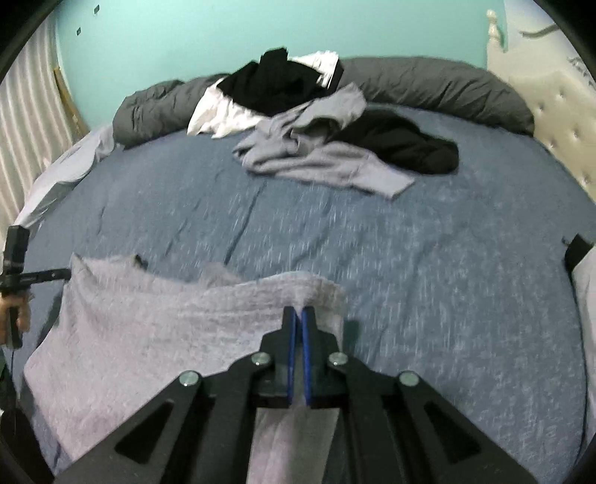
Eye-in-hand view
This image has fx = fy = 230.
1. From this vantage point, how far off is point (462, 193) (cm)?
Estimated at 29.2 centimetres.
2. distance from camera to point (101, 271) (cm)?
That's 26.1 centimetres.
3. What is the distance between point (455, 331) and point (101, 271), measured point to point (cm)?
Looks like 47.0 centimetres.
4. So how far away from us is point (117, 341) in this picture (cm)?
20.2 centimetres.
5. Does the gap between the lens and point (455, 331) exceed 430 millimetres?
no
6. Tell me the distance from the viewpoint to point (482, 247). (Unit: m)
0.224 metres from the camera.
